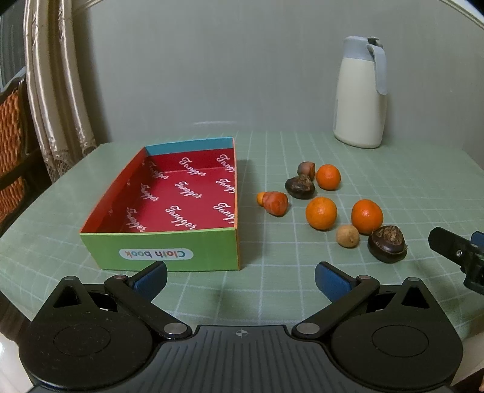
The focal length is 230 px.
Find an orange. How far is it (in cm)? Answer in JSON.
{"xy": [321, 210], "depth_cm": 24.7}
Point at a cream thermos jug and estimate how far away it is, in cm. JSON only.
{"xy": [360, 108], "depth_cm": 40.9}
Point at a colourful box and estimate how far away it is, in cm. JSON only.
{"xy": [168, 208], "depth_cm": 31.4}
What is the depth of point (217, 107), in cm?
58.3
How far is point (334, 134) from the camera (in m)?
0.509
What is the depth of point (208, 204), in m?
0.317
